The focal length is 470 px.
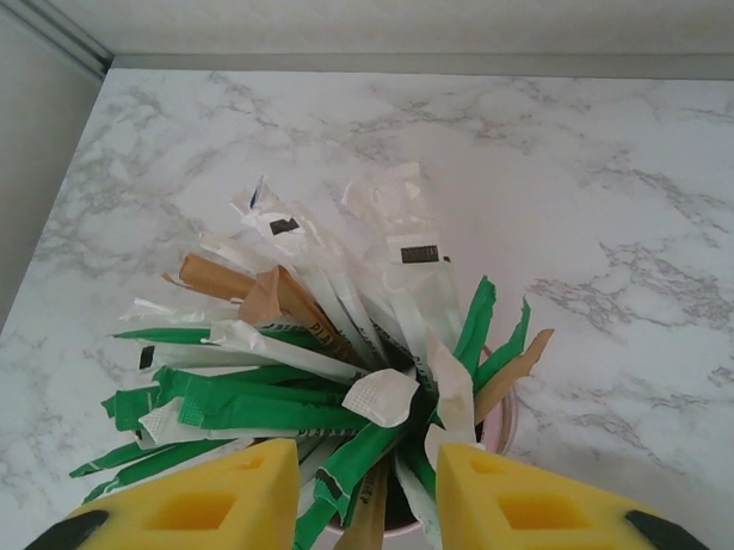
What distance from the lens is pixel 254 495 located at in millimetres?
68

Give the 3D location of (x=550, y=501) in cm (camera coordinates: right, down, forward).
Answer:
(2.8, 3.4, 7.0)

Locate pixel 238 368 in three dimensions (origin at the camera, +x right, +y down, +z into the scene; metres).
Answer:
(-0.050, 0.036, 0.183)

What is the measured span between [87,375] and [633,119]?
0.53 metres

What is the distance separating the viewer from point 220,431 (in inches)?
6.09

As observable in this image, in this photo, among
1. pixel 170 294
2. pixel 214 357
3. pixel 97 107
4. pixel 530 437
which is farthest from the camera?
pixel 97 107

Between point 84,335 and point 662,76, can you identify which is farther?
point 84,335

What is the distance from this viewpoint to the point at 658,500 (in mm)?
273

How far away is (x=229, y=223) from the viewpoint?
0.45 meters

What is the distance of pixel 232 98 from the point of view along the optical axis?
0.49 m

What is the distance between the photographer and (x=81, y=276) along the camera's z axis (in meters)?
0.51

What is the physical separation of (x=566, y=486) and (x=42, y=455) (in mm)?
550

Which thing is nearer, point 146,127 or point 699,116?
point 699,116

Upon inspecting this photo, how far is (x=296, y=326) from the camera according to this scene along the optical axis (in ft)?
0.67

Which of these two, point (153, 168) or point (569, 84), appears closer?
point (569, 84)

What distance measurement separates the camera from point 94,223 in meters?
0.52

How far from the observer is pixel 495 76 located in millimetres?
385

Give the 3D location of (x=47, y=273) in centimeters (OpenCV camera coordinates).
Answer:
(-36.4, -0.1, 53.1)

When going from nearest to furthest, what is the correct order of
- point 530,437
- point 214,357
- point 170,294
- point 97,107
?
point 214,357
point 530,437
point 170,294
point 97,107

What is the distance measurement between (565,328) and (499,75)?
21.2 cm

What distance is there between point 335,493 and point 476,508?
0.08 metres

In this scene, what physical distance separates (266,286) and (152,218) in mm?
380

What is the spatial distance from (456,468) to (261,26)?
494 millimetres
